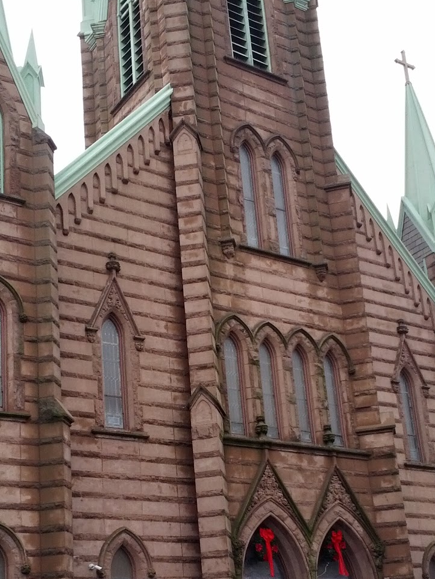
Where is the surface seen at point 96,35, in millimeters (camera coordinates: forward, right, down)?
(34242, -4122, -8584)

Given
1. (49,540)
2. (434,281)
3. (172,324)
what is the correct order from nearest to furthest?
(49,540) < (172,324) < (434,281)

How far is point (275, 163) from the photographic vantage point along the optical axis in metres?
29.8

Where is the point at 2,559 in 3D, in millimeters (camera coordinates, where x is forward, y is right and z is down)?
(19451, -4303, 5392)

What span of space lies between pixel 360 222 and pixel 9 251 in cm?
1213

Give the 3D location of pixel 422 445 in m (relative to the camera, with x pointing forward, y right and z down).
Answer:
(28.70, 5.92, 4.52)

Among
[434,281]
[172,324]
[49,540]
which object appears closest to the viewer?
[49,540]

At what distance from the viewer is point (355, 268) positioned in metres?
28.9

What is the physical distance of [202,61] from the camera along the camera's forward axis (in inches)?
1138

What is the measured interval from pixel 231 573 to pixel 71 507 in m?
4.09

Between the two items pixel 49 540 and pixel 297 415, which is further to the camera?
pixel 297 415

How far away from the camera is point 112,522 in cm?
2155

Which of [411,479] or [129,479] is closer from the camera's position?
[129,479]

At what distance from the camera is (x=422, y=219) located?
3342 cm

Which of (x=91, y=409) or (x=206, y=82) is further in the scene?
(x=206, y=82)

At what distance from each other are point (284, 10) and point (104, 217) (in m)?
11.6

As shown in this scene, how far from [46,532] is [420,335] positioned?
1466cm

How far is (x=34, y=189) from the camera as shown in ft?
74.9

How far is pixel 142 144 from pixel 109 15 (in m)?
9.22

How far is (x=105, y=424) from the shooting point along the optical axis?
2267 cm

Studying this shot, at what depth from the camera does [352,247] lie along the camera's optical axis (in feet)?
95.8

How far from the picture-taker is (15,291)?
70.8 ft

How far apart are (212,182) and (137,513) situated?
9729 millimetres
